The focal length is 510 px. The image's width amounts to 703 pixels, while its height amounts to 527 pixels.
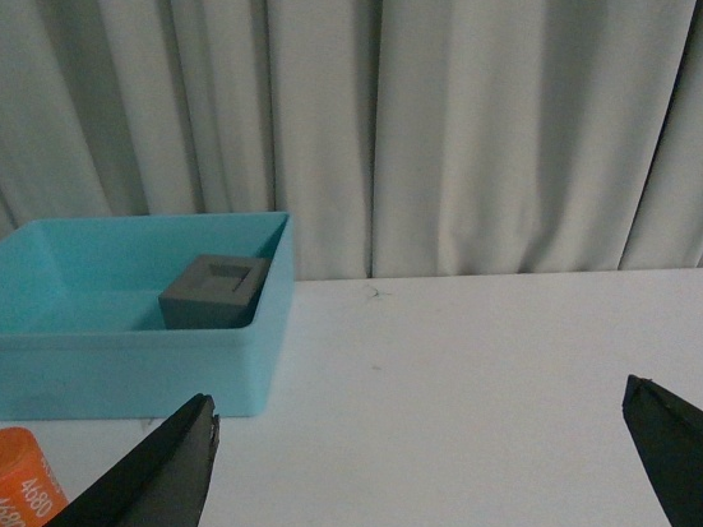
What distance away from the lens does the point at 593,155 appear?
1.882 ft

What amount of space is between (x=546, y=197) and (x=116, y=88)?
19.94 inches

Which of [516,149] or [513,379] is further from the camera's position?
[516,149]

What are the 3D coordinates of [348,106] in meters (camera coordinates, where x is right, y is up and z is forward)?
(-0.003, 0.170, 0.560)

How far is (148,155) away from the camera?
1.855 feet

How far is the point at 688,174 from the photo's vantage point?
22.94 inches

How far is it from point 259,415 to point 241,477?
0.068 metres

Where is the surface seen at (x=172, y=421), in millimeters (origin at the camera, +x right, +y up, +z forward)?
(-31, -27, 87)

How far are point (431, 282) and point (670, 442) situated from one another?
0.571 meters

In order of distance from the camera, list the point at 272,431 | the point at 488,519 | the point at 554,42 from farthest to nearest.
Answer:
1. the point at 554,42
2. the point at 272,431
3. the point at 488,519

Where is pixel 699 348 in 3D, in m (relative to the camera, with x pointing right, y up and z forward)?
(0.363, -0.089, 0.518)

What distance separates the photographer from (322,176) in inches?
23.45

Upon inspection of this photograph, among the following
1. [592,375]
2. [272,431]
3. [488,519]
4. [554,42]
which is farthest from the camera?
[554,42]

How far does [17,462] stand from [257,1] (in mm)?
444

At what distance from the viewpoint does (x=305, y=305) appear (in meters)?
0.615

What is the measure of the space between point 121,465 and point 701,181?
0.689 m

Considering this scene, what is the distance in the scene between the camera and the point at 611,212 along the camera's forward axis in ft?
2.012

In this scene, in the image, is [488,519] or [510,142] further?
[510,142]

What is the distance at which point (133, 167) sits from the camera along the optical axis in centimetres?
60.2

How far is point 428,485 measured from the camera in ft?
1.269

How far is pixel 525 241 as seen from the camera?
65.5 centimetres

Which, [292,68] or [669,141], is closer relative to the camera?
[292,68]

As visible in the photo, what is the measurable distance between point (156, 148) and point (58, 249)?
0.194 meters
